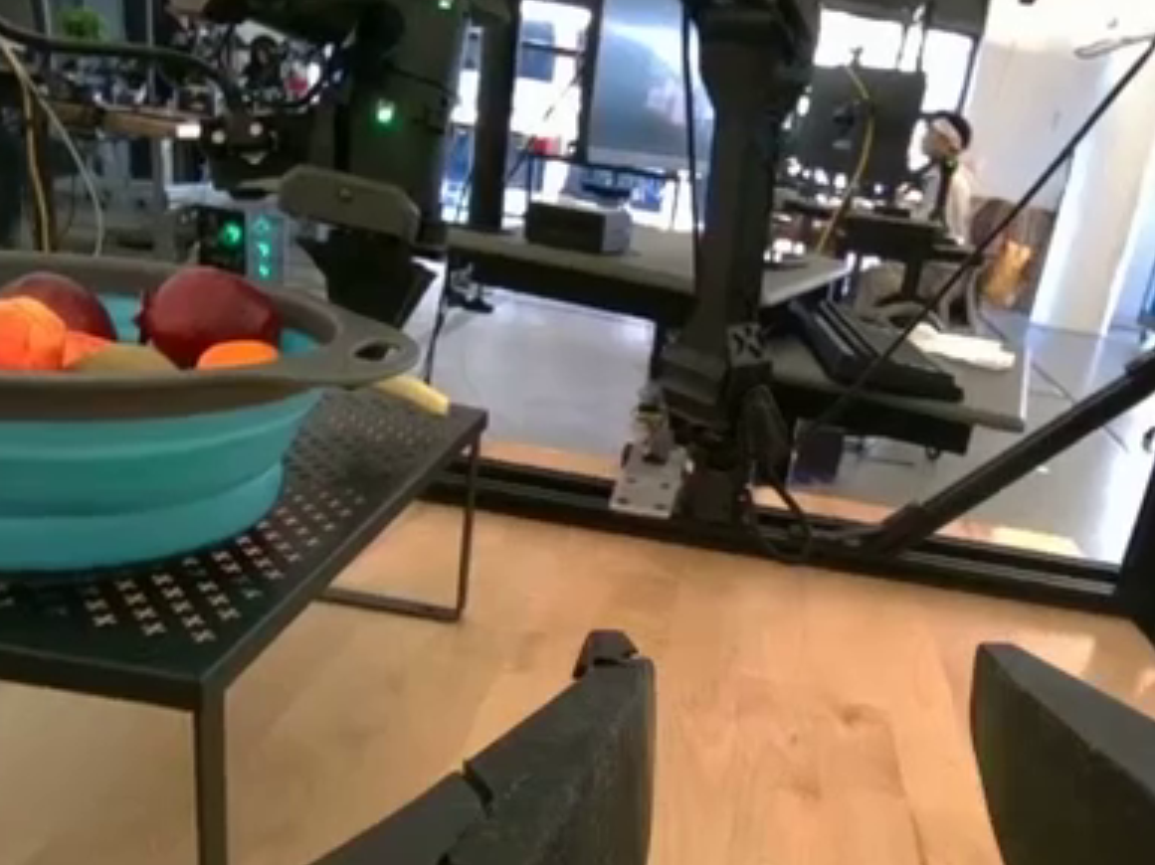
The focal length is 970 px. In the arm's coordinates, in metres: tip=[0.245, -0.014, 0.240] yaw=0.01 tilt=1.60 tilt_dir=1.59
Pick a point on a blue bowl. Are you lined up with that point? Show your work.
Blue bowl: pixel (105, 472)
Spot straight below the gripper: below the image
Error right in the image ~ -0.189 m
Error up in the image ~ 0.179 m
Image right, in the arm's axes = (cos(yaw), sin(yaw)) = (cos(0.01), sin(0.01)) = (1.000, 0.010)
Image up, in the arm's axes = (-sin(yaw), cos(yaw)) = (-0.010, 1.000)
Move = error right * image right + error up * image up = -0.189 * (1.000, 0.010) + 0.179 * (-0.010, 1.000) = (-0.191, 0.177) m
Goal = tip + move = (0.245, -0.014) + (-0.191, 0.177) = (0.054, 0.163) m
Distance to move = sqrt((-0.191)**2 + 0.177**2) = 0.260 m
Lined up (within 0.02 m)? 0.260 >= 0.02, so no
